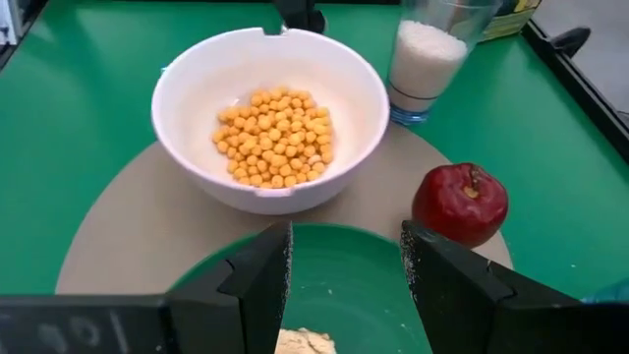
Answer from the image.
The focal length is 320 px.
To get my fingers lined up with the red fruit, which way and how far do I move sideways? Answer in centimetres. right by 9.3cm
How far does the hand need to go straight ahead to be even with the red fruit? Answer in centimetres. 11.2cm
